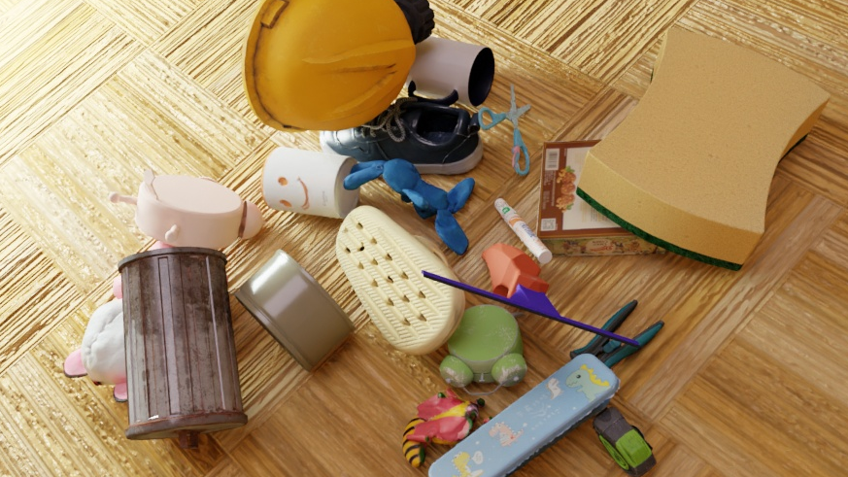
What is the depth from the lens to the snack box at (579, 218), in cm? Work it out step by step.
Edge pixels: (548, 248), (661, 248)
Physical size across the line of sight ≈ 13.4 cm
Size in pixels = 661 − 548 = 113 px
Focal length ≈ 890 px
Depth = focal length × physical size ÷ size in pixels = 890 × 13.4 ÷ 113 = 105.5 cm
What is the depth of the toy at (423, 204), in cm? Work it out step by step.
Edge pixels: (346, 175), (468, 246)
Physical size across the line of sight ≈ 17.2 cm
Size in pixels = √((468 − 346)² + (246 − 175)²) = 141 px
Depth = focal length × physical size ÷ size in pixels = 890 × 17.2 ÷ 141 = 108.6 cm
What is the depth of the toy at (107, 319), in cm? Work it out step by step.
Edge pixels: (164, 242), (115, 400)
Physical size across the line of sight ≈ 20.3 cm
Size in pixels = √((164 − 115)² + (400 − 242)²) = 165 px
Depth = focal length × physical size ÷ size in pixels = 890 × 20.3 ÷ 165 = 109.5 cm
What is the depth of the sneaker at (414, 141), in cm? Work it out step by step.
Edge pixels: (320, 132), (482, 153)
Physical size across the line of sight ≈ 21.1 cm
Size in pixels = √((482 − 320)² + (153 − 132)²) = 163 px
Depth = focal length × physical size ÷ size in pixels = 890 × 21.1 ÷ 163 = 115.2 cm
